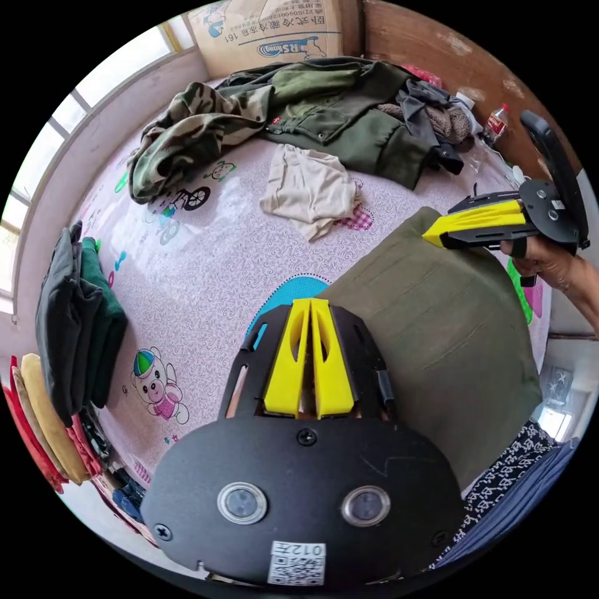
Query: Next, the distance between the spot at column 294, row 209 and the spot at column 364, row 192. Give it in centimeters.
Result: approximately 11.5 centimeters
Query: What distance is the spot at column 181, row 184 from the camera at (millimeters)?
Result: approximately 267 millimeters
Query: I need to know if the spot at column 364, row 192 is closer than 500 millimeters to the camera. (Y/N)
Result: Y
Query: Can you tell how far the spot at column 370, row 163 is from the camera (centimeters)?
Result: approximately 21.1 centimeters
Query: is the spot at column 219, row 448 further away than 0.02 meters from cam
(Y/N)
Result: Y
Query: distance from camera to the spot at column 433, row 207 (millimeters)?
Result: approximately 215 millimeters
